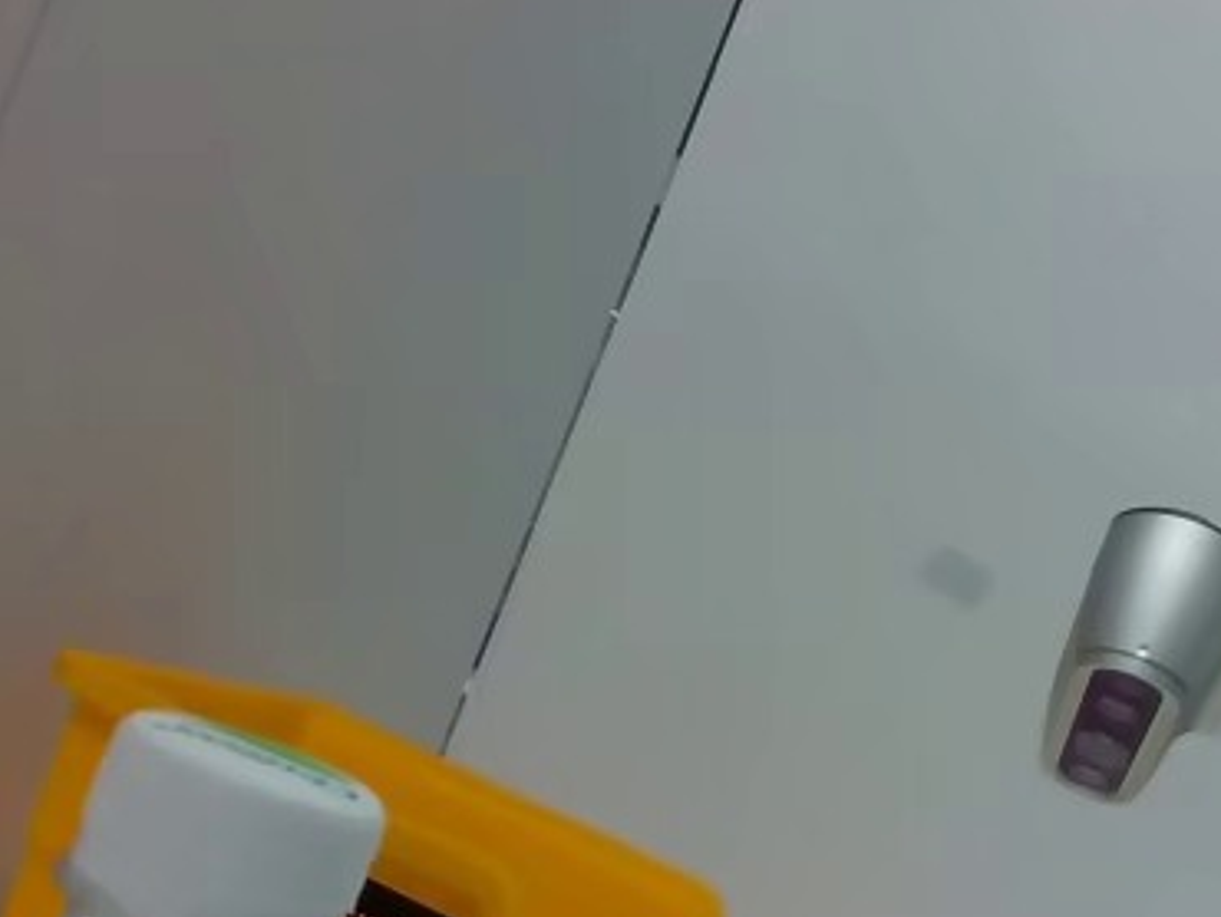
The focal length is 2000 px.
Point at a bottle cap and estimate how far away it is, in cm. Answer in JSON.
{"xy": [229, 839], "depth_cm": 20.8}
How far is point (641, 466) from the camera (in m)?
0.950
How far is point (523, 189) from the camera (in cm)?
85.1
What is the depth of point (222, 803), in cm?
20.8
